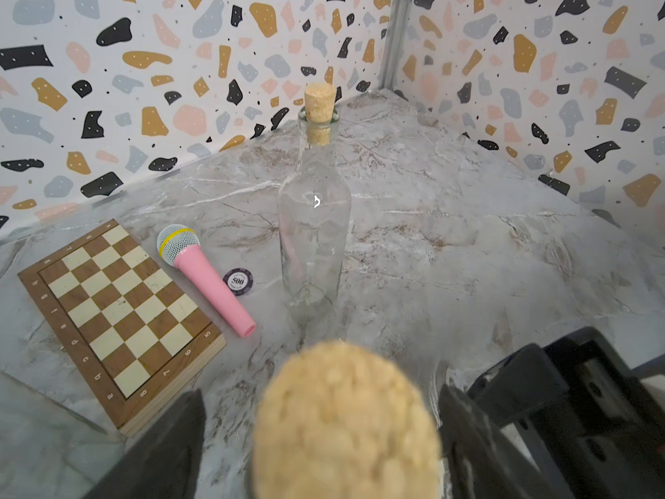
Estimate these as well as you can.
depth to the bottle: 26.5 centimetres.
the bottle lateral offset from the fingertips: Left 0.7 centimetres.
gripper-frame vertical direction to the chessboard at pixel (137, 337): Down.
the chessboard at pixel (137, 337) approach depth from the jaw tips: 19.8 centimetres.
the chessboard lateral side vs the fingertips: Left.
